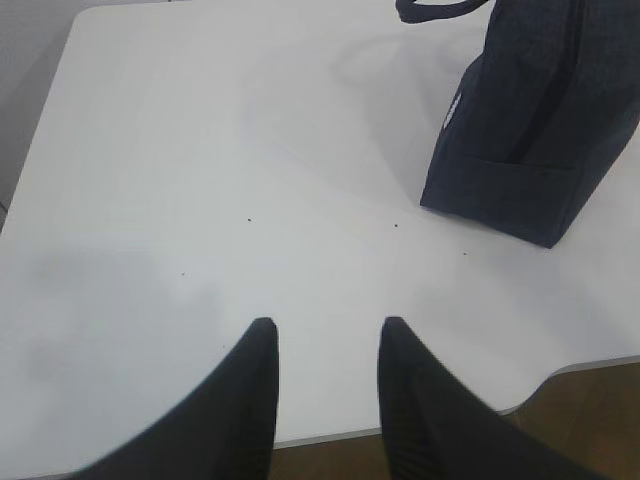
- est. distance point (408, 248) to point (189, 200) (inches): 8.3
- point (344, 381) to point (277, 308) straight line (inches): 3.2
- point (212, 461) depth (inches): 2.5
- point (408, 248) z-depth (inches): 17.2
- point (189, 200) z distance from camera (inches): 18.6
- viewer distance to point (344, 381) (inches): 14.4
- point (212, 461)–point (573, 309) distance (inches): 15.8
